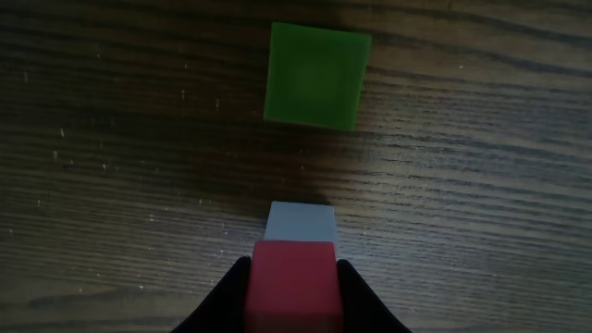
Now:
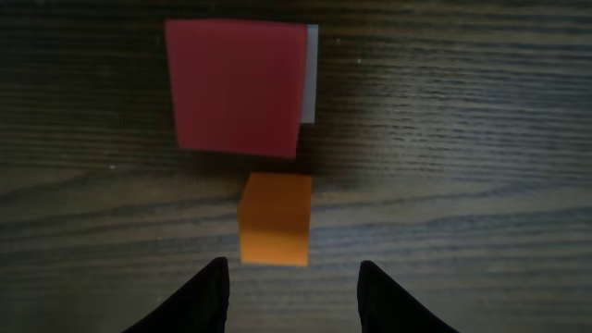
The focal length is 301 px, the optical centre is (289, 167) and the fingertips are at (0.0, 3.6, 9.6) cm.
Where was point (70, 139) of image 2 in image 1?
[108, 263]
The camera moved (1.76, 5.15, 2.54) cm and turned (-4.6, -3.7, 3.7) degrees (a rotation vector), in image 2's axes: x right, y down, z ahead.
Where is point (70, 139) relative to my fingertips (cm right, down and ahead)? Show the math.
In image 1: (108, 263)
Lens distortion: small
Without the rotation = (108, 263) rotated by (4.6, 3.7, -3.7) degrees = (143, 244)
Parallax in y = 244 - 139 = 105 px
Pixels from centre = 244 - 167 = 77 px
Depth = (focal length * move down - pixels from centre * move ahead) / parallax = (301 * 5.15 - 77 * 2.54) / 105 = (1550.15 - 195.58) / 105 = 1354.57 / 105 = 12.9 cm
Right of the camera = (x - centre x) * depth / focal length = (70 - 289) * 12.9 / 301 = -9.4 cm
Down from the camera = (y - centre y) * depth / focal length = (139 - 167) * 12.9 / 301 = -1.2 cm
Offset = (right, down, depth) - fingertips = (-9.4, -1.2, 12.9) - (0.0, 3.6, 9.6) = (-9.4, -4.8, 3.3) cm
Is that point where the fingertips would close? no
